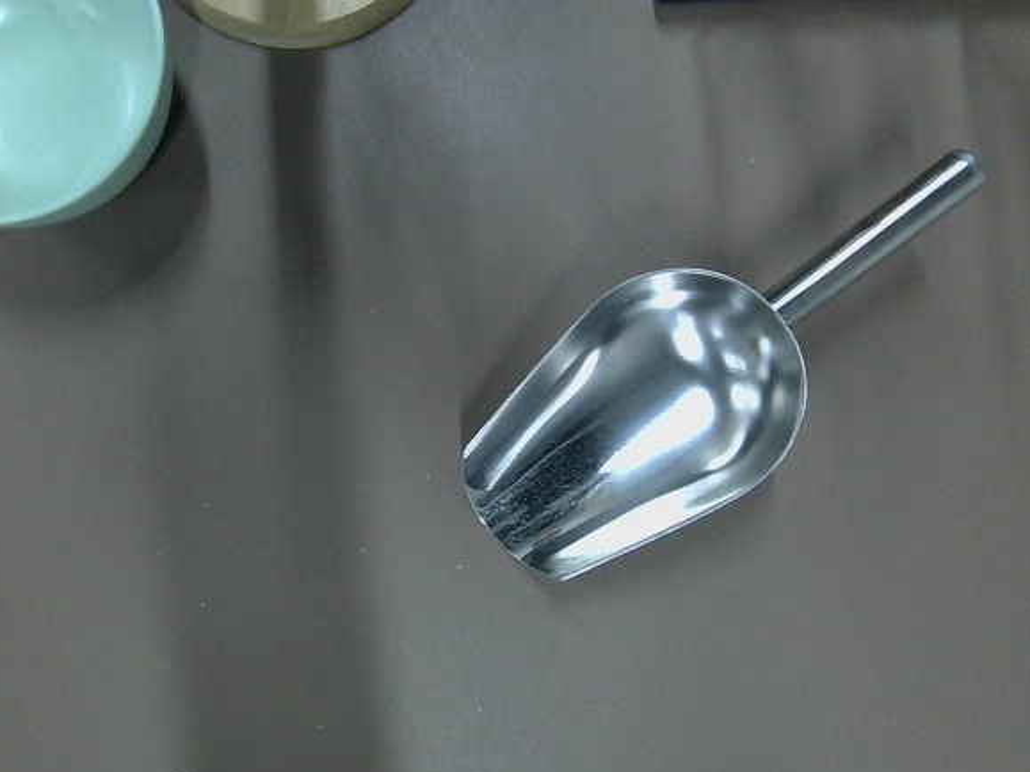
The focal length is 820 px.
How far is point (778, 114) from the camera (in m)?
0.374
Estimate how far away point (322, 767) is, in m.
0.365
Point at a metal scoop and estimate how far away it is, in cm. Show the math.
Position in the image: (666, 404)
Edge pixels: (692, 270), (785, 450)
Apparent size = √((785 - 692)² + (450 - 270)²) = 203 px
Physical size ≈ 8.2 cm
Depth = focal length · physical size / apparent size = 820 · 8.2 / 203 = 33.1 cm
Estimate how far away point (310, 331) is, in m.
0.371
